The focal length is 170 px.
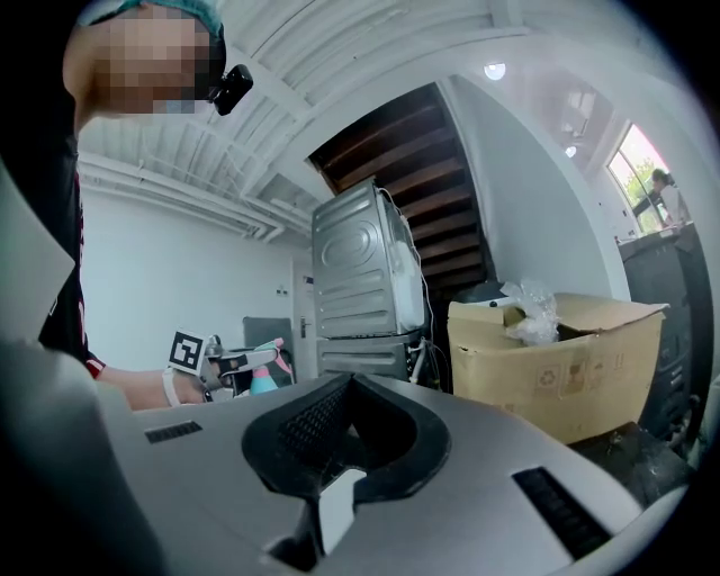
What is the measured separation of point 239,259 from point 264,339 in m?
1.084

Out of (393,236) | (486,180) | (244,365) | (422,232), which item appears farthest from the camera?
(422,232)

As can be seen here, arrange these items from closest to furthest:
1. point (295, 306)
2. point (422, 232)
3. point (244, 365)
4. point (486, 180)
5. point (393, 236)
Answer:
point (244, 365)
point (393, 236)
point (486, 180)
point (422, 232)
point (295, 306)

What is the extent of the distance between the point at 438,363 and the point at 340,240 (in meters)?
1.001

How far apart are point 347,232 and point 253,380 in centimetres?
78.9

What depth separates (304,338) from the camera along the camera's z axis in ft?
8.226

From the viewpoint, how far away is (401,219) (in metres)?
1.078

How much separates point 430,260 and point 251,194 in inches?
87.48

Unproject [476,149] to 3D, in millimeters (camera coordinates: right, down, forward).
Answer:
(949, -1126, 999)

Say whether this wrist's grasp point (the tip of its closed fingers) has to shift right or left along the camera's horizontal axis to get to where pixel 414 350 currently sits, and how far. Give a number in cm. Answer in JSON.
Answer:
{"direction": "right", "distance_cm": 23.6}

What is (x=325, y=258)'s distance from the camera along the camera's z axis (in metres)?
0.944

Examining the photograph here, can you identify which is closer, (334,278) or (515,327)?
(515,327)

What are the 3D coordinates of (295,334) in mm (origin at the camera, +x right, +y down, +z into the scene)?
(-967, 716, 2387)

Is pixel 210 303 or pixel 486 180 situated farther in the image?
pixel 210 303

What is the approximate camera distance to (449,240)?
1802mm

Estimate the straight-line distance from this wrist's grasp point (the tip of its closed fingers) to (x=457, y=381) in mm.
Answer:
401

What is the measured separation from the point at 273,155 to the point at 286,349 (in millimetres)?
2100

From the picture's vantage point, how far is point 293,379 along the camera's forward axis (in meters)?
1.788

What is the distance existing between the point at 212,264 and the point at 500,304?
2.781m

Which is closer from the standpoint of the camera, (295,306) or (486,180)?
(486,180)

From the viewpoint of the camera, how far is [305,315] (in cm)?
263.4

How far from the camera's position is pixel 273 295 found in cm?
225.4

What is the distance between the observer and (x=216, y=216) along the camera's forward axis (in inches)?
65.00

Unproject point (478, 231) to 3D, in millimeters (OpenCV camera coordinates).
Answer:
(1268, -595, 1563)

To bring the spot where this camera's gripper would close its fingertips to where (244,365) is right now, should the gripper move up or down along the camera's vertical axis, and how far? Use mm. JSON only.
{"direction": "down", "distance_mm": 85}

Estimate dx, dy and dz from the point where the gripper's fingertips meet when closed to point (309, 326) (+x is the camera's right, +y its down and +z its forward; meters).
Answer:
(-0.810, 0.599, 2.544)

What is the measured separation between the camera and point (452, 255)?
6.297 feet
